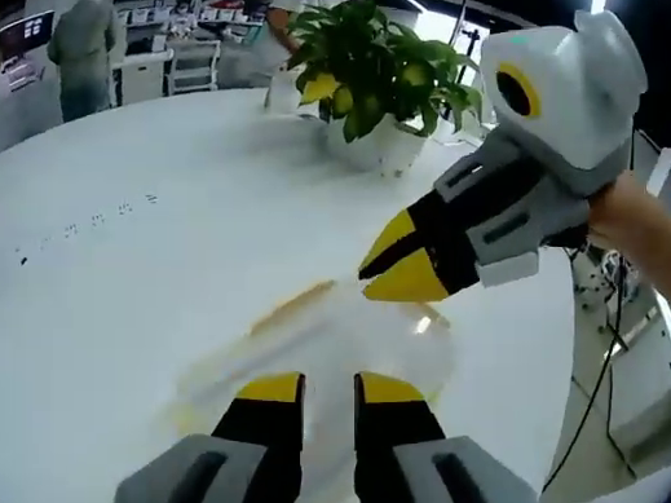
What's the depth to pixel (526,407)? 22.1 centimeters
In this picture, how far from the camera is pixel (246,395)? 8.4 centimeters
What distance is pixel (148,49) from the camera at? 261.6 centimeters
